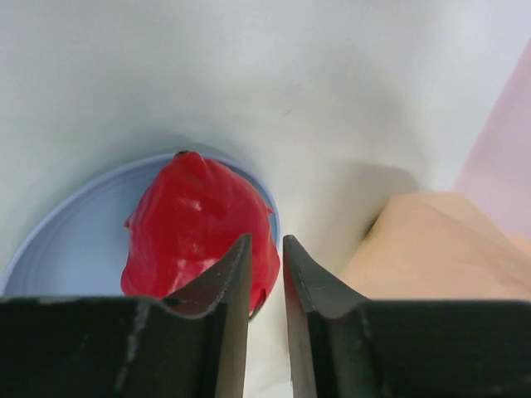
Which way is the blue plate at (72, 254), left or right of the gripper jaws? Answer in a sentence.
To bring the tool in line with the blue plate at (72, 254), nudge it left.
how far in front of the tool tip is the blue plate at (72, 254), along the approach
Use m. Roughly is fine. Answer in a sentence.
For the fingertips to be even with the blue plate at (72, 254), the arm must advance 0.02 meters.
